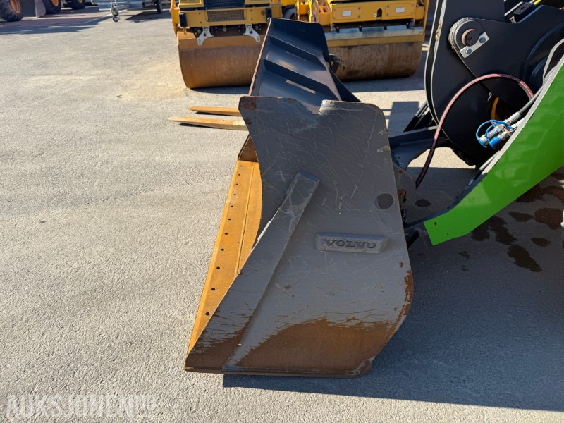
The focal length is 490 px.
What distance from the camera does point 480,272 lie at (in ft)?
8.71

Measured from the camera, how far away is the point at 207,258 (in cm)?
294

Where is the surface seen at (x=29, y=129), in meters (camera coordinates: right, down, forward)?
(-2.78, -0.90, 5.34)

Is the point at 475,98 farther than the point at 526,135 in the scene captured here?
Yes

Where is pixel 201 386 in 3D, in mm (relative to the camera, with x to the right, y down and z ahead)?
(-335, 734, 2035)

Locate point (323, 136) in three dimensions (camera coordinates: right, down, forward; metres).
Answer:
(0.15, -0.27, 1.72)

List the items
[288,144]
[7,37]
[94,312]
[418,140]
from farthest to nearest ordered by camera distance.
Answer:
[7,37] > [418,140] > [94,312] > [288,144]

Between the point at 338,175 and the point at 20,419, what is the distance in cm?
158

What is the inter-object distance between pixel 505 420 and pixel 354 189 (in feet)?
3.44

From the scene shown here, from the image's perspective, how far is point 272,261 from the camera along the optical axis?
183 cm

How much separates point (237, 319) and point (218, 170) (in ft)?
7.68

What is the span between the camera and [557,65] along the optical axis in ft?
6.63

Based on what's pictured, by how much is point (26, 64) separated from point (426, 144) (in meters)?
8.25

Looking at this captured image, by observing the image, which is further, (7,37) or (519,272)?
(7,37)

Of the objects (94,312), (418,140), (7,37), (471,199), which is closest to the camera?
(471,199)

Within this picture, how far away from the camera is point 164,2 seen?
55.9 ft

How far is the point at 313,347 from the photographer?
1.99 metres

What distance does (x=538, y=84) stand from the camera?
244 centimetres

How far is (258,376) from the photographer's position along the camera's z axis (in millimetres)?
2055

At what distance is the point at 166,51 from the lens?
920 cm

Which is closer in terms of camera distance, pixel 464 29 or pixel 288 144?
pixel 288 144

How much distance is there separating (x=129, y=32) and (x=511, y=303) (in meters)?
11.9

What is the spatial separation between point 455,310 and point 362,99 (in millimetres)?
3925
